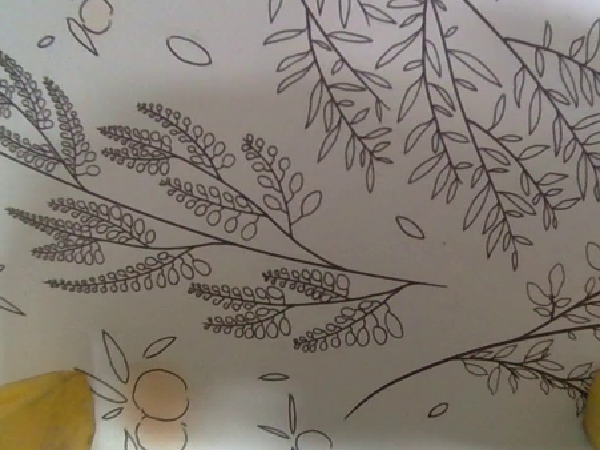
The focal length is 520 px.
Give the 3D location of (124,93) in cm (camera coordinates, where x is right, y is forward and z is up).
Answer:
(-3.0, 8.9, 2.2)

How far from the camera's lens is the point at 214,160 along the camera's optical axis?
0.293 ft

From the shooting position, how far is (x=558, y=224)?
8.5 cm

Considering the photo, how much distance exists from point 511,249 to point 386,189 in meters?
0.024

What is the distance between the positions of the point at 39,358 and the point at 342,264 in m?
0.059

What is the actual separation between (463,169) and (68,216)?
69mm

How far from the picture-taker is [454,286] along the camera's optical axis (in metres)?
0.089

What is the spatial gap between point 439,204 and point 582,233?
0.98 inches

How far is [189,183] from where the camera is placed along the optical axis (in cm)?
9.1

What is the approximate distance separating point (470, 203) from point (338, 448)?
5.1cm

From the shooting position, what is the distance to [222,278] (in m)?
0.093

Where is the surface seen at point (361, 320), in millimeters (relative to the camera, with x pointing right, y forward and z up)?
(11, 92, -17)

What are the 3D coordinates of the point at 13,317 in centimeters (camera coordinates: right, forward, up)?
(-5.2, 9.9, -1.7)

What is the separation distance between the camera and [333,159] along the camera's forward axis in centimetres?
8.7

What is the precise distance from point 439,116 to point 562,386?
53mm

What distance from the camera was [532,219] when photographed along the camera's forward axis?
8.5cm

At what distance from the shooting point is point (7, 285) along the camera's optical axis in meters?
0.098

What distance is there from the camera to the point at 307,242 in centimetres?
9.0
